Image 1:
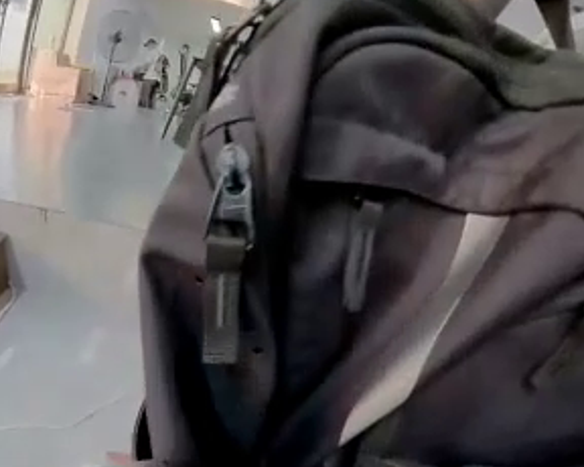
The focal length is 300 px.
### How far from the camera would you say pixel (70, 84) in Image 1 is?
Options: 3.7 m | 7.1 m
3.7 m

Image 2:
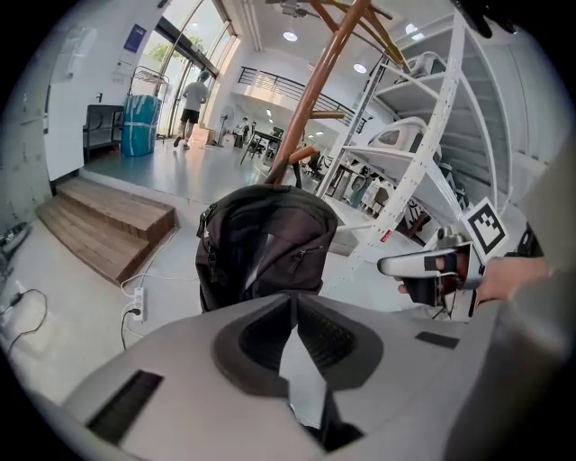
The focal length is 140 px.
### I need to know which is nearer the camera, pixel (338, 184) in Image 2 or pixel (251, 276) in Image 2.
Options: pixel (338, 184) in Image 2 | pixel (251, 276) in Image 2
pixel (251, 276) in Image 2

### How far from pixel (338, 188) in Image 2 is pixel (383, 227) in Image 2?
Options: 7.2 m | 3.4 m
3.4 m

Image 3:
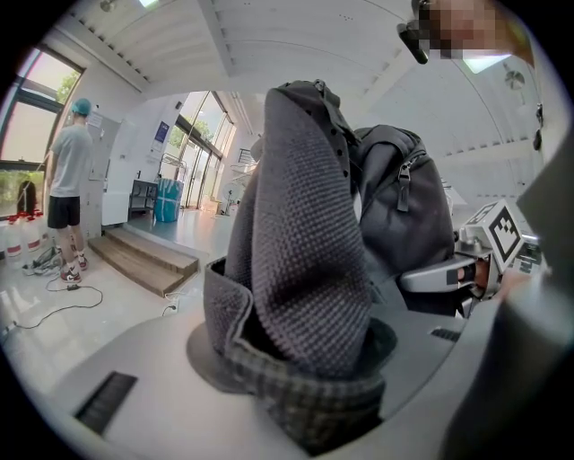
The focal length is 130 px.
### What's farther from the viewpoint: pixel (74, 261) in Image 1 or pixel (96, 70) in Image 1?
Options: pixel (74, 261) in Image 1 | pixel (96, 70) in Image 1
pixel (96, 70) in Image 1

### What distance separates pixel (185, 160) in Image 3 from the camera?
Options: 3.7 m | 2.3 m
3.7 m

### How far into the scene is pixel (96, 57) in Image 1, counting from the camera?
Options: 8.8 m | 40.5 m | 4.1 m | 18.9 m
4.1 m

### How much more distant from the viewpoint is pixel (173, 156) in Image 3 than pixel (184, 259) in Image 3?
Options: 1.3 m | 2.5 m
1.3 m

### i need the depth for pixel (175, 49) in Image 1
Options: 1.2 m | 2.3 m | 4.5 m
4.5 m

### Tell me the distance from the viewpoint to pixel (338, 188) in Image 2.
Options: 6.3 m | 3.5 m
3.5 m

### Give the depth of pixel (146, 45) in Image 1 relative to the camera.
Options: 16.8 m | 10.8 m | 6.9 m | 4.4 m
4.4 m

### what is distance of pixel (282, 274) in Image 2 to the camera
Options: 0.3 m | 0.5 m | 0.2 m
0.3 m

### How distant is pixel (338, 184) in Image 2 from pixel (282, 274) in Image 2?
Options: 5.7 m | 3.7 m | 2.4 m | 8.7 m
3.7 m

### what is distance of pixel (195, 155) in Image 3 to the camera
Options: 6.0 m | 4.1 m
4.1 m

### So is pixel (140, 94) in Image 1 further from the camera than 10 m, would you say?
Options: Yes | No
No

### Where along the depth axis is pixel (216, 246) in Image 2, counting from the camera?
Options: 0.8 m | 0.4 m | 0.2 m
0.2 m

